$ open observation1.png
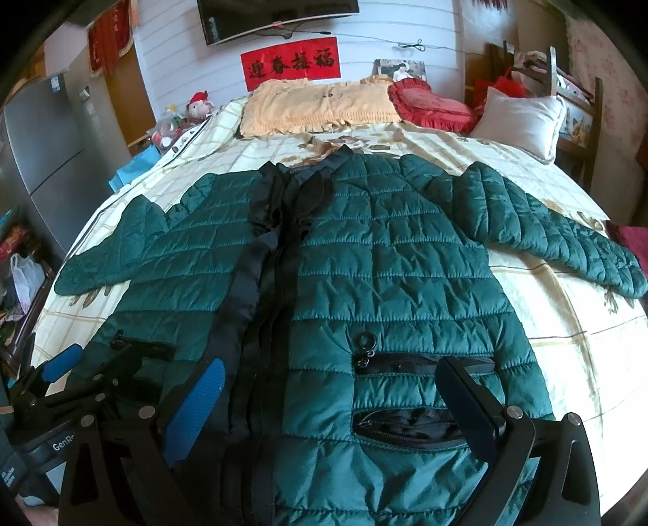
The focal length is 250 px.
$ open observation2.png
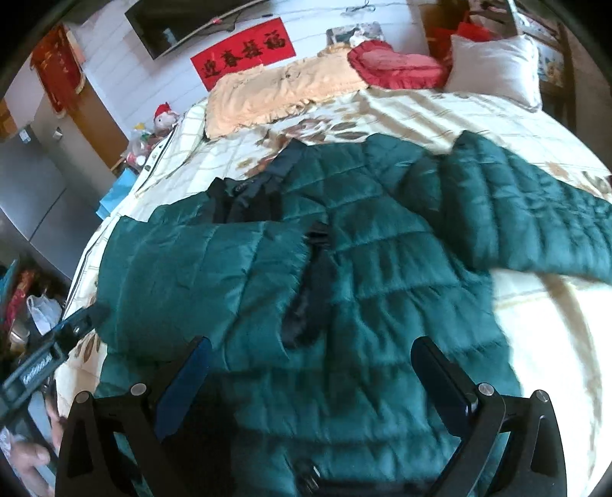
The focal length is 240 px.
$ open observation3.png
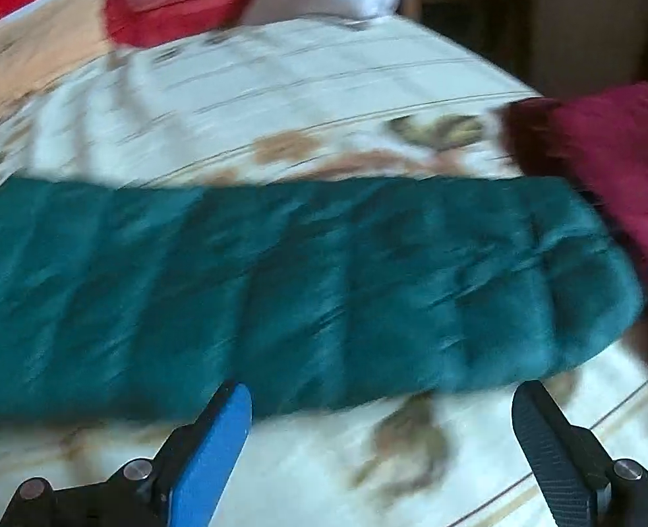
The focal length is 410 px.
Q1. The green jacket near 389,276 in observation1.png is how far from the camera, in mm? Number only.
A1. 218

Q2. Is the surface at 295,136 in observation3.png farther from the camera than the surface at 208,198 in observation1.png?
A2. No

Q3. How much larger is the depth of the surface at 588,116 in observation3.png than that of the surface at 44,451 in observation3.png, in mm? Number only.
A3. 128

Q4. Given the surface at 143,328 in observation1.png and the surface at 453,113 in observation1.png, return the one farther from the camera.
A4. surface at 453,113 in observation1.png

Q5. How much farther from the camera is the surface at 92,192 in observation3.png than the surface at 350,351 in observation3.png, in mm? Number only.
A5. 61

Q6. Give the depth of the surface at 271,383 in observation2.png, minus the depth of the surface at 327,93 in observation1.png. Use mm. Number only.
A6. -668

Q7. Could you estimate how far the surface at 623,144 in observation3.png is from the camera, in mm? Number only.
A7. 256

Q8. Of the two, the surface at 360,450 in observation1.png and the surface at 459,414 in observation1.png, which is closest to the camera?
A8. surface at 459,414 in observation1.png

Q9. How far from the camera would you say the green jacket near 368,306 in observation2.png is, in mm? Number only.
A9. 159

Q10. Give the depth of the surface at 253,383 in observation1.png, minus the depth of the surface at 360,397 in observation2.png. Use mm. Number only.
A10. 39

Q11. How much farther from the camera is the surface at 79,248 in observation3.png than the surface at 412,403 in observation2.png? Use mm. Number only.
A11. 89

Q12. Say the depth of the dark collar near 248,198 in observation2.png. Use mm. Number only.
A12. 277

